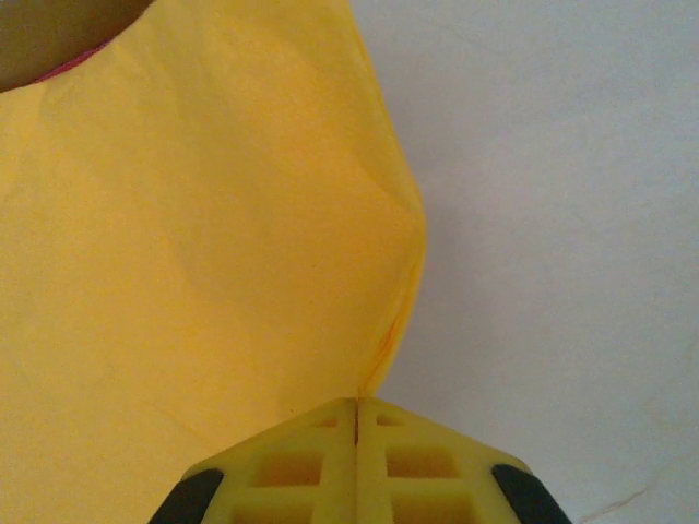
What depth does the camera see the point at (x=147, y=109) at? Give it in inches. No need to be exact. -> about 6 in
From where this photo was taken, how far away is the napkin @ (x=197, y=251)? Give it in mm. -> about 144 mm
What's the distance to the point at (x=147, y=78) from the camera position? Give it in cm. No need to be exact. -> about 14 cm
